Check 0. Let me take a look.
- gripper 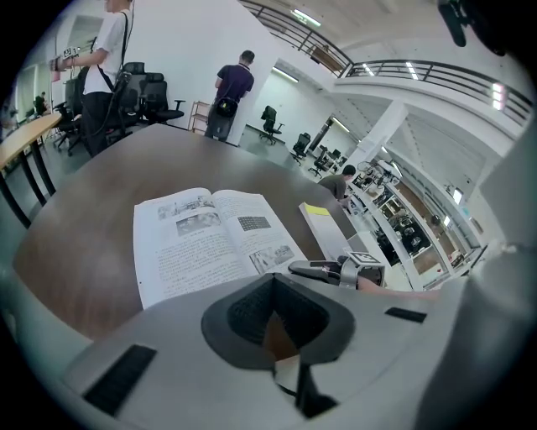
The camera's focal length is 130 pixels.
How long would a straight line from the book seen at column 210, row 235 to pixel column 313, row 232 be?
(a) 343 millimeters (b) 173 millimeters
a
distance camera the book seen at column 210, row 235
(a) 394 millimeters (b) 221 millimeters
b
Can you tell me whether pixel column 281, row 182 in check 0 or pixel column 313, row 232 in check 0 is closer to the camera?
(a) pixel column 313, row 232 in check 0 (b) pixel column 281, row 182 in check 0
a
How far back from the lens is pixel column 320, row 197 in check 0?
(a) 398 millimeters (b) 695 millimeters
b
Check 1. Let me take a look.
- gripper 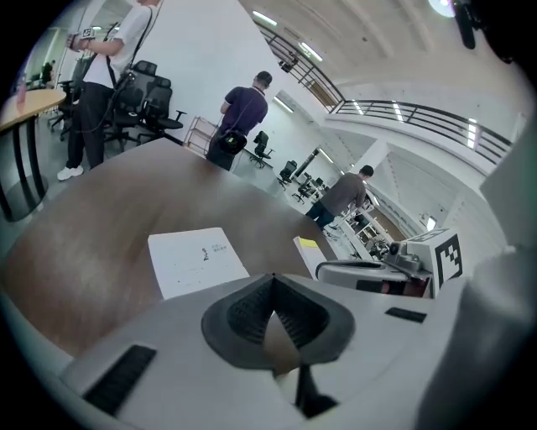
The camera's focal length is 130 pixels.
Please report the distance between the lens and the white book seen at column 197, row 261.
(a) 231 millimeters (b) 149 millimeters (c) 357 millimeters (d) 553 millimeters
a
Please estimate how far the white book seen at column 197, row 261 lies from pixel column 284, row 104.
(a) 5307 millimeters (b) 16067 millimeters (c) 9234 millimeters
a
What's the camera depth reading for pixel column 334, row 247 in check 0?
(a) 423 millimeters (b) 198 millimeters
a
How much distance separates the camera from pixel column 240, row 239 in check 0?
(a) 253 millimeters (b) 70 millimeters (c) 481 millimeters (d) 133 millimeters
a
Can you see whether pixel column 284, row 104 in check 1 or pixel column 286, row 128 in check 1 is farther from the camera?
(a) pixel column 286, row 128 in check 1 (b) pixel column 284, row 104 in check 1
a
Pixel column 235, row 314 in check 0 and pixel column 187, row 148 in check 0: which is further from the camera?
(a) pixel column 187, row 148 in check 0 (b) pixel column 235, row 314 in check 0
a
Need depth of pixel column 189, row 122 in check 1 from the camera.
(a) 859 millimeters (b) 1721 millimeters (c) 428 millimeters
b
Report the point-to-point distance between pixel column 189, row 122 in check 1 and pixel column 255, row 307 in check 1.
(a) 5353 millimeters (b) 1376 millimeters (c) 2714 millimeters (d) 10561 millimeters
c
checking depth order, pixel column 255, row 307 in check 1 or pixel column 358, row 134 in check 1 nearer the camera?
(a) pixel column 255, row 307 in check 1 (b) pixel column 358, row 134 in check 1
a
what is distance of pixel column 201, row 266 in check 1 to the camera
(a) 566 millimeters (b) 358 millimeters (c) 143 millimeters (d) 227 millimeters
d
